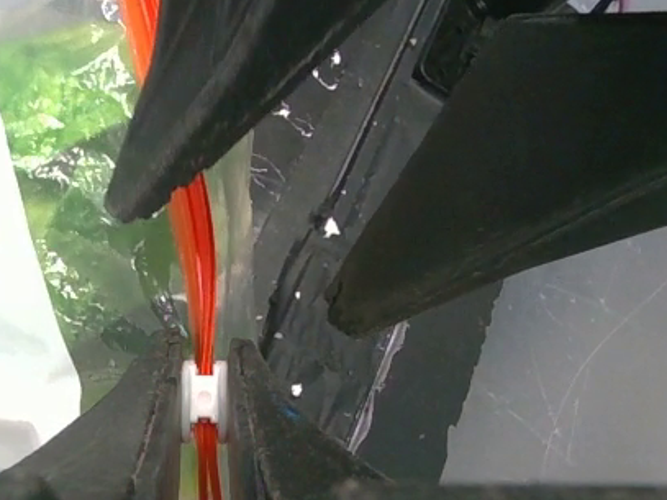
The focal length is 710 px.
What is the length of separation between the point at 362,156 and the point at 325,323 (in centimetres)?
11.0

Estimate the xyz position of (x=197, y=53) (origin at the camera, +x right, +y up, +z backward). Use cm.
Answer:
(-2.0, 2.8, -10.1)

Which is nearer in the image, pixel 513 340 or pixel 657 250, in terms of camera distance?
pixel 513 340

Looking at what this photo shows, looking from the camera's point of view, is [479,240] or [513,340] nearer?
[479,240]

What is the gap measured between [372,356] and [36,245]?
0.280 meters

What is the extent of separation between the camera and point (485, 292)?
17.78 inches

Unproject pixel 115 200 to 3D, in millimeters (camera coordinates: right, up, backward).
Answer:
(-37, 8, -115)

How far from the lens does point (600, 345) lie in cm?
48.3

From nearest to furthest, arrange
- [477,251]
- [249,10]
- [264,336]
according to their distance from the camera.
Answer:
[249,10] < [477,251] < [264,336]

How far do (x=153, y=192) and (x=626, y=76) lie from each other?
80 mm

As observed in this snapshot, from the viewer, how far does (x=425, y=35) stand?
49.2cm

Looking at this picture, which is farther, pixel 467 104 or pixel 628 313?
pixel 628 313

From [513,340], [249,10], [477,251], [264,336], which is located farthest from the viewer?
[513,340]

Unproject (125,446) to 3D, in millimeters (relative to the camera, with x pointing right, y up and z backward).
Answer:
(-25, -24, -82)

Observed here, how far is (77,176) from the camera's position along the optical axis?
0.150 m

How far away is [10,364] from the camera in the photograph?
0.145m

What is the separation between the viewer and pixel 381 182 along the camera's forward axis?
445 mm

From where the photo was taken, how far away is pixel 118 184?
11.5cm

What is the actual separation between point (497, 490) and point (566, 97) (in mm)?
111

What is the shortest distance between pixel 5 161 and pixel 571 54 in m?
0.115

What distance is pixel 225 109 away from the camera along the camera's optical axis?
0.099 meters

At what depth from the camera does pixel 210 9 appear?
0.100m
